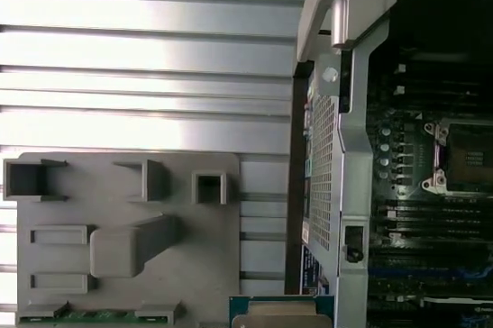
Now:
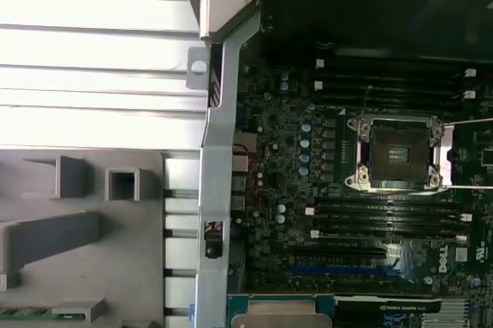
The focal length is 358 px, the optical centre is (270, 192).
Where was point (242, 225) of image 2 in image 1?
hidden
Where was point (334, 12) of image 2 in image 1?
[434, 18]
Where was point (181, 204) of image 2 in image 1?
[257, 206]
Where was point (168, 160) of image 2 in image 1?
[243, 163]
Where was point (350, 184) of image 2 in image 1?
[426, 187]
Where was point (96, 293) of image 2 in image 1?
[173, 295]
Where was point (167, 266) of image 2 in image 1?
[242, 268]
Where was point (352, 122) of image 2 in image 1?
[429, 126]
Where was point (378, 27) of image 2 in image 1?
[470, 33]
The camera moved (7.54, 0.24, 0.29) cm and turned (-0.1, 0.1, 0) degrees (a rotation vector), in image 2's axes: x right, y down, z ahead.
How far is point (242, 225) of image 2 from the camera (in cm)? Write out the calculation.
Same point in image 1: hidden, so can't triangulate
Depth by eye ≈ 34.0 cm
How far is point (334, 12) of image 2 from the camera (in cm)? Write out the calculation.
Same point in image 1: (434, 18)
Lens distortion: small
Without the rotation = (434, 18) rotated by (0.1, -0.1, 0) degrees = (433, 17)
Disparity in x = 433 - 334 = 99 px
Pixels from centre = 433 - 270 = 163 px
Depth = (focal length · move right - pixels from centre · move ahead) / disparity = (358 · 7.54 - 163 · 0.29) / 99 = (2699.32 - 47.27) / 99 = 2652.05 / 99 = 26.8 cm
